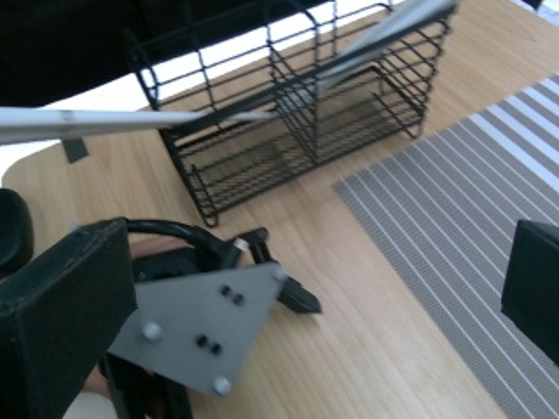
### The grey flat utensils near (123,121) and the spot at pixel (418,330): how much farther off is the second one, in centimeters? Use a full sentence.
Compared with the grey flat utensils near (123,121), the spot at pixel (418,330) is farther from the lens by 8.6 cm.

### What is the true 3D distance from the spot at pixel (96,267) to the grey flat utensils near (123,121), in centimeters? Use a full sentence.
distance from the spot at pixel (96,267) to the grey flat utensils near (123,121) is roughly 11.5 cm

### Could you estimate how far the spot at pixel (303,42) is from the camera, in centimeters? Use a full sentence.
Along the camera's viewing axis, the spot at pixel (303,42) is 44.4 cm out.

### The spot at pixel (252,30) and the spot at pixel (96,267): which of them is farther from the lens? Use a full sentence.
Between the spot at pixel (252,30) and the spot at pixel (96,267), the one lying at greater depth is the spot at pixel (252,30).

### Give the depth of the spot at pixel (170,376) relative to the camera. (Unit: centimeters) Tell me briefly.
The spot at pixel (170,376) sits 14.7 cm from the camera.

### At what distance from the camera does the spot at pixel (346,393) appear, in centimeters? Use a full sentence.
Seen from the camera, the spot at pixel (346,393) lies at a depth of 24.0 cm.

